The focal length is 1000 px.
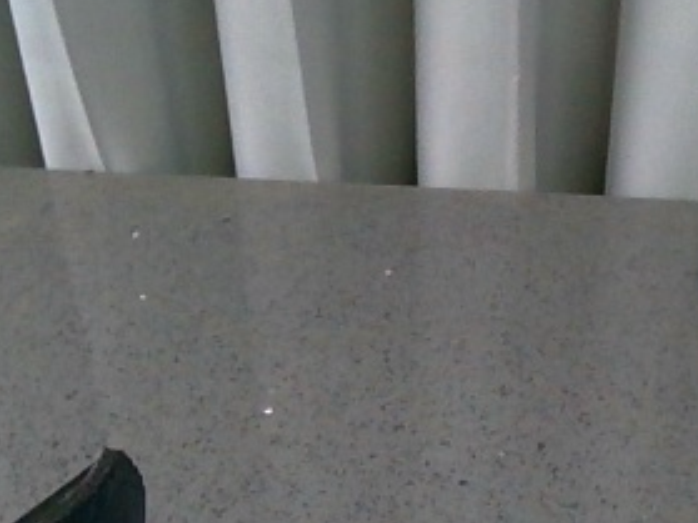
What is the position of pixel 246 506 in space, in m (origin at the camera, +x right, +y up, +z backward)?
(-0.043, -0.105, -0.432)

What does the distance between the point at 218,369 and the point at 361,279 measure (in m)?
0.114

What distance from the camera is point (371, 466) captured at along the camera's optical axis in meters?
0.450

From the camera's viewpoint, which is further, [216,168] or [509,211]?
[216,168]

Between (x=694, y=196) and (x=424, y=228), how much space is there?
0.637 ft

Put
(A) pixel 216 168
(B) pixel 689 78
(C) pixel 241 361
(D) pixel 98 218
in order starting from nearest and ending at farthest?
(C) pixel 241 361 < (B) pixel 689 78 < (D) pixel 98 218 < (A) pixel 216 168

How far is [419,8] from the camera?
637 mm

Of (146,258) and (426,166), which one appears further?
(426,166)

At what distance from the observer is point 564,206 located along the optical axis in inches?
26.42

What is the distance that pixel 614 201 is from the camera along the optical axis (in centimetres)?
67.6

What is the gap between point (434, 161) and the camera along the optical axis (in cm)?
69.8

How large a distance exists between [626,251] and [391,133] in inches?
7.78

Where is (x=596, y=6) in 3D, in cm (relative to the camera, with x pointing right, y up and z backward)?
(16.2, 16.6, -64.0)

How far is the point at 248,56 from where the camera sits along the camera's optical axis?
66.6 cm

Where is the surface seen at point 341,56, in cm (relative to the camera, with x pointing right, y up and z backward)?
(-0.4, 13.8, -67.9)

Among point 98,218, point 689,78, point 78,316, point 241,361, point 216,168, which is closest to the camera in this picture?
point 241,361

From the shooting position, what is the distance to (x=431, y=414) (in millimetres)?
480

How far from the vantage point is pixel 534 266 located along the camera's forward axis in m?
0.600

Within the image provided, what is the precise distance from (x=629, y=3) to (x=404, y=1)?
14.6 centimetres

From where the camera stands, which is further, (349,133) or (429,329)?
(349,133)

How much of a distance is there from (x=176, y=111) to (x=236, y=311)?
224 millimetres

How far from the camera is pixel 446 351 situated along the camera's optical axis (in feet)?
1.728

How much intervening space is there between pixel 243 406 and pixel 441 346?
0.110 m
